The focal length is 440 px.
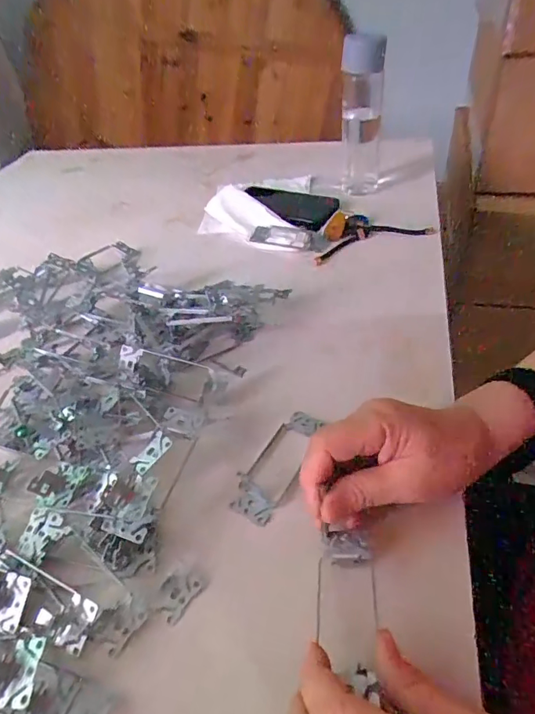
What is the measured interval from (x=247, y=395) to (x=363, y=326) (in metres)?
0.149

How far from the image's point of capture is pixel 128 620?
28.8 centimetres

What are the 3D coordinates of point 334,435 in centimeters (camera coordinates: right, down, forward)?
(4.5, 5.2, 29.5)

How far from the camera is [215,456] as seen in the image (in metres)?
0.383

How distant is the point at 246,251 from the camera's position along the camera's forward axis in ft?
1.976

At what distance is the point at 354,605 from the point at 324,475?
8.5 centimetres

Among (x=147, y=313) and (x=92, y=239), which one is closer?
(x=147, y=313)

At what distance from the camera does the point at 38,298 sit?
0.543 m

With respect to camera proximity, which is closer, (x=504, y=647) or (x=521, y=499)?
(x=504, y=647)

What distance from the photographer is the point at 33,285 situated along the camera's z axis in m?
0.539

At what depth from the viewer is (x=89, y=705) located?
0.263 metres

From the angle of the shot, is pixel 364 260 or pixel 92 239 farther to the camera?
pixel 92 239

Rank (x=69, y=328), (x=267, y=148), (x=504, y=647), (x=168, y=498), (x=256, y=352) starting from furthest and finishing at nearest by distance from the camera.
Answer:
1. (x=267, y=148)
2. (x=69, y=328)
3. (x=256, y=352)
4. (x=168, y=498)
5. (x=504, y=647)

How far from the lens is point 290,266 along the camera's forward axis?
559mm

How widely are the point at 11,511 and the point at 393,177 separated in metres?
0.658

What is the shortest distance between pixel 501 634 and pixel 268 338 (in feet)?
1.028

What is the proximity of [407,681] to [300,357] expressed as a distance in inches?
11.08

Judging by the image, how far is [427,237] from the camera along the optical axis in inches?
22.23

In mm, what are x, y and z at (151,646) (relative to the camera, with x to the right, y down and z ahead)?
(-74, 185, 282)

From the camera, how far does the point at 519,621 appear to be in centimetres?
26.5

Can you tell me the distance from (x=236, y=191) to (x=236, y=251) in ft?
0.350

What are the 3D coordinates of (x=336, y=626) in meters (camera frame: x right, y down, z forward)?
(0.043, 0.170, 0.278)

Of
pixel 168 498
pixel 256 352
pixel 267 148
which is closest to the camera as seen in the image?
pixel 168 498
